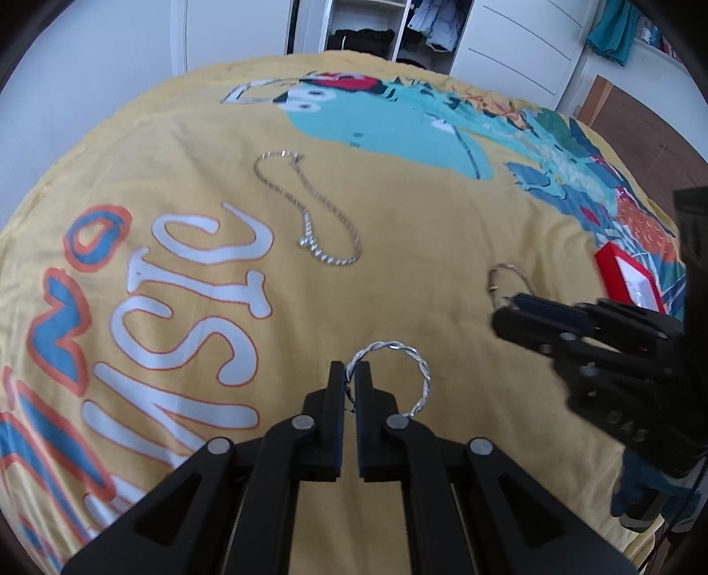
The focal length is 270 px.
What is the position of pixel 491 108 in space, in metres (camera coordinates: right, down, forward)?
(0.453, -0.609, 0.623)

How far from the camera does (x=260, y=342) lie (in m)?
0.158

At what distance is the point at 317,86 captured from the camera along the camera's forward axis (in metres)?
0.431

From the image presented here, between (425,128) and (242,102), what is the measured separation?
0.313 meters

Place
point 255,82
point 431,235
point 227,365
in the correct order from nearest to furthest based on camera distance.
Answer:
point 227,365
point 431,235
point 255,82

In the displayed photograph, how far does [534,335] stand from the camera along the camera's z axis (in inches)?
4.38

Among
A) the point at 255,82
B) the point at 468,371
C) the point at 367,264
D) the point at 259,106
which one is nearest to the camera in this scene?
the point at 468,371

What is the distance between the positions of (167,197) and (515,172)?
48.5 cm

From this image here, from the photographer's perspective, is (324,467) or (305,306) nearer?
(324,467)

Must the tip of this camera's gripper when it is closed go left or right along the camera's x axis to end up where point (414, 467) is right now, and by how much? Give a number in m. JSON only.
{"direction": "right", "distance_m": 0.017}

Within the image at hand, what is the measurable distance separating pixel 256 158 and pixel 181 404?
0.248m

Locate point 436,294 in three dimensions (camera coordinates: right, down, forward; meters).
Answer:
(0.066, -0.003, 0.203)

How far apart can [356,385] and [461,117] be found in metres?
0.613

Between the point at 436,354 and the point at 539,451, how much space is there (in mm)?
117

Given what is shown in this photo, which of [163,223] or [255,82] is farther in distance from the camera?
[255,82]

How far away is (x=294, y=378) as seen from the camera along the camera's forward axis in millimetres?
151

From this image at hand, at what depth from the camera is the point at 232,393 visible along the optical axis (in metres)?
0.137

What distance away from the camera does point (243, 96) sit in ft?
1.209

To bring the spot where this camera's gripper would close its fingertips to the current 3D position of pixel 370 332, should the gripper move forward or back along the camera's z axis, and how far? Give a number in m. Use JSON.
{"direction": "forward", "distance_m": 0.046}

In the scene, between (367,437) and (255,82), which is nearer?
(367,437)

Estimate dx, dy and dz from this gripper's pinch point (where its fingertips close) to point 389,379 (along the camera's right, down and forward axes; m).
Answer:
(0.025, 0.016, 0.032)

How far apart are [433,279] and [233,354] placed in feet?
0.513

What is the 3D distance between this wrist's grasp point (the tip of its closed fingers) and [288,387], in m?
0.043

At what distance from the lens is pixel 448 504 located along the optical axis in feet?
0.153

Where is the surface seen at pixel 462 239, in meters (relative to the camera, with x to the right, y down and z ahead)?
(0.107, -0.056, 0.239)

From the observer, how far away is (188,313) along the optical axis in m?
0.154

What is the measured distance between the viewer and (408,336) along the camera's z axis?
0.593 ft
